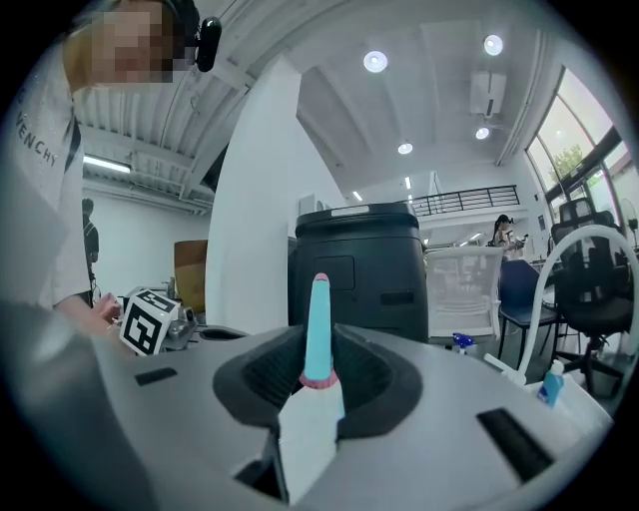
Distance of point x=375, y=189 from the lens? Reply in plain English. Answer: The distance between the lens and point x=375, y=189 is 5.395 m.
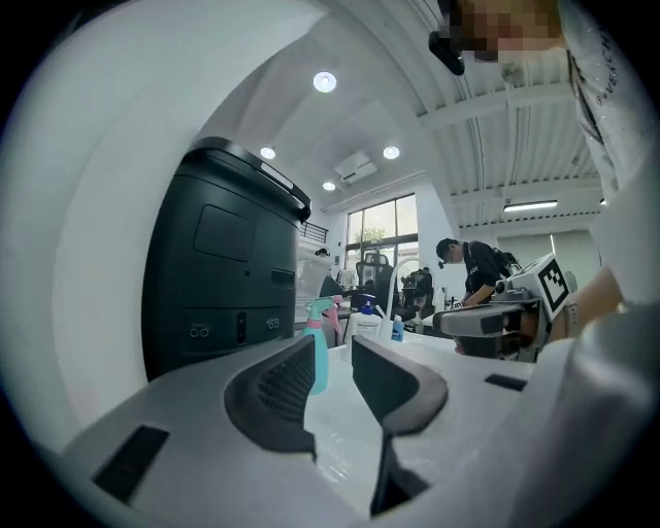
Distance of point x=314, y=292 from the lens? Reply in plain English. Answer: The distance between the lens and point x=314, y=292 is 1.200 m.
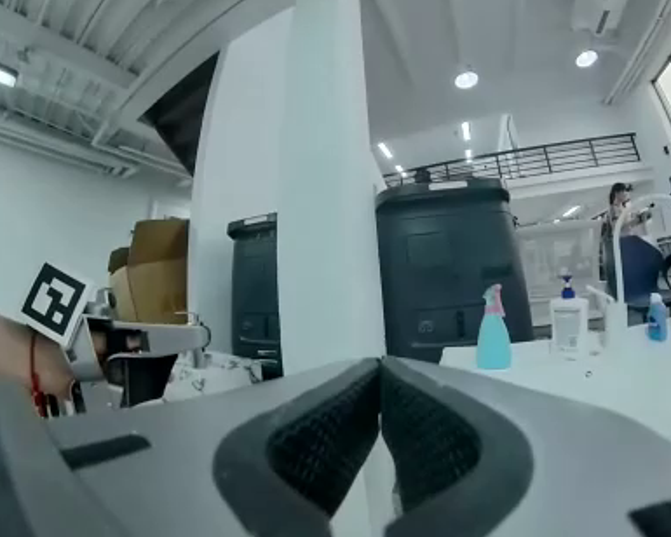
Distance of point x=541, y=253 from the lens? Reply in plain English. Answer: The distance between the lens and point x=541, y=253 is 0.995 m.
